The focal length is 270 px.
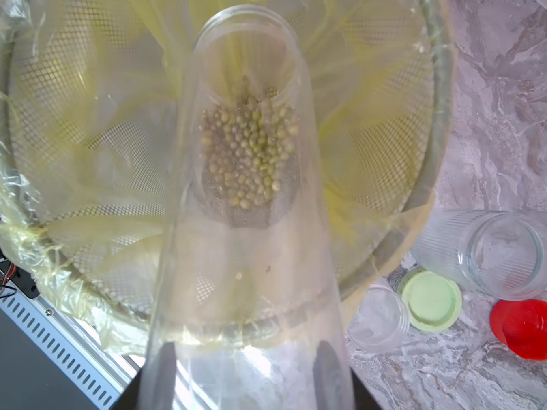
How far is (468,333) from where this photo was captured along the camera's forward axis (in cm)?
42.0

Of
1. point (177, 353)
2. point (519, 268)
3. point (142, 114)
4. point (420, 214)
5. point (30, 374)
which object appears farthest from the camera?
point (30, 374)

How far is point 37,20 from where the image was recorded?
0.135 meters

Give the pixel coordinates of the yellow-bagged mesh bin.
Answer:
(437, 90)

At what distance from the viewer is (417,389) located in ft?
1.371

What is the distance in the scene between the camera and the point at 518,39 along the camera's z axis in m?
0.418

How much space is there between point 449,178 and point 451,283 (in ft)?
0.445

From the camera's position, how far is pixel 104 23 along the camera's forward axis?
170 mm

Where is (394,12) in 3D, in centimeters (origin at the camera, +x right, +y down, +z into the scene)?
(6.1, -9.2, 14.8)

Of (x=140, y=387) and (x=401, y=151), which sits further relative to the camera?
(x=401, y=151)

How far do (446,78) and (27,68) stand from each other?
0.218 metres

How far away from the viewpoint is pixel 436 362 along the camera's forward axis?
0.419 m

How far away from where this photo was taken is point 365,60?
0.183m

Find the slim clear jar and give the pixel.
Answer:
[247, 250]

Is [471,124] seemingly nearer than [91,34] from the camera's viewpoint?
No

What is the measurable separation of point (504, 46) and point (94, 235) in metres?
0.546

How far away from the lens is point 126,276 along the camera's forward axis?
0.464ft

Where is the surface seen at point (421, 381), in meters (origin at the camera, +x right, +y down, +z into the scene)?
(0.206, 0.234, 0.418)

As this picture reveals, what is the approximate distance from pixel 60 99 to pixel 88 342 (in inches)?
14.88
